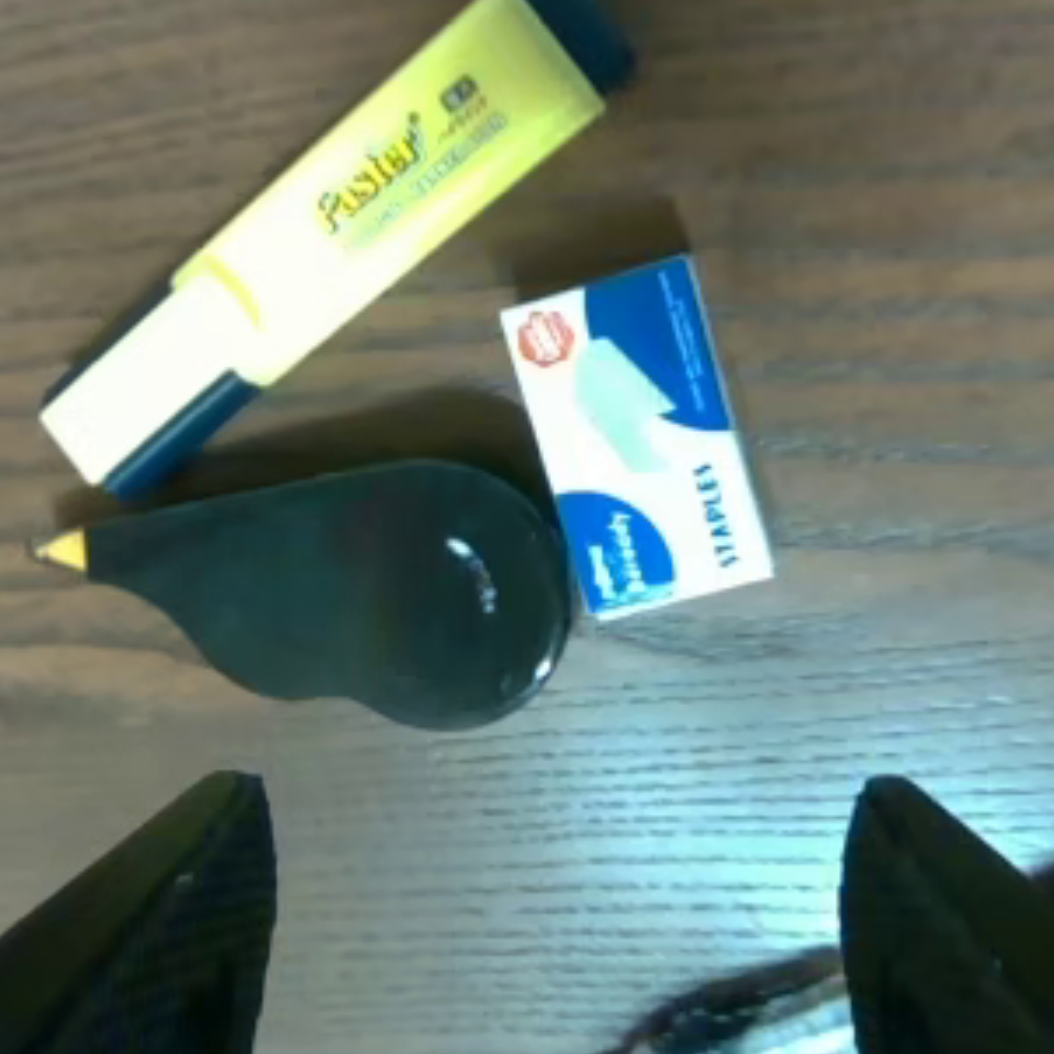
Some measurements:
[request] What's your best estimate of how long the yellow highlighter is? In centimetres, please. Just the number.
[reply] 11.4
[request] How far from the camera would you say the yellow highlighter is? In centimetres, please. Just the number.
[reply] 17.5
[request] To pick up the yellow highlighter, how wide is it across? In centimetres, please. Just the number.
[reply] 2.4
